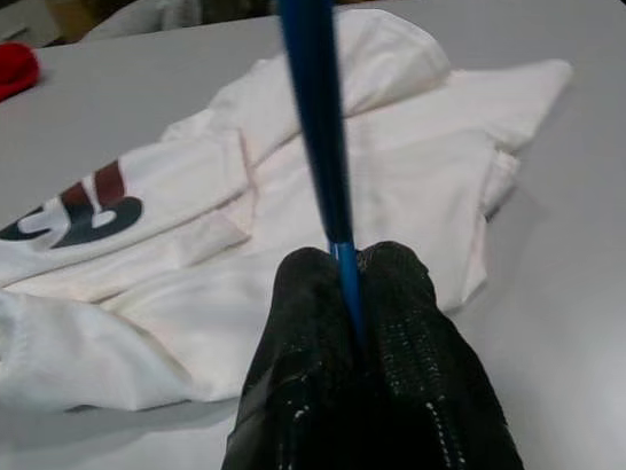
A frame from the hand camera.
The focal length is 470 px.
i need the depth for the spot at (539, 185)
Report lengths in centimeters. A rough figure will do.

Depth: 28 cm.

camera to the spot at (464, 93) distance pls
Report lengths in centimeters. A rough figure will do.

Its depth is about 36 cm.

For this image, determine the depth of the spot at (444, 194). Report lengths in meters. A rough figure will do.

That's 0.26 m.

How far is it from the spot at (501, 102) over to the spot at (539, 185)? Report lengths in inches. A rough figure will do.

Estimated: 4 in.

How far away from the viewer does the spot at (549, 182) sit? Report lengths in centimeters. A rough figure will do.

Close to 28 cm.

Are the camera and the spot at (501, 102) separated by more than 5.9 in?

yes

